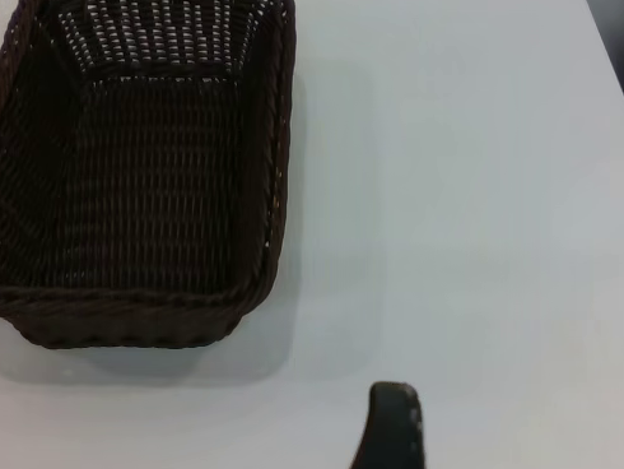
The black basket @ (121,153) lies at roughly 0.612 m from the camera.
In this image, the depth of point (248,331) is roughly 0.525 m.
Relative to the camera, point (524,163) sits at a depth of 0.610 m.
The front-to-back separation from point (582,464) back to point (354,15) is 0.232 m.
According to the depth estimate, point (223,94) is 0.650 m from the camera.
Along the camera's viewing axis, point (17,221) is 0.527 m out.
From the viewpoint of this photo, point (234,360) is 0.514 m away.
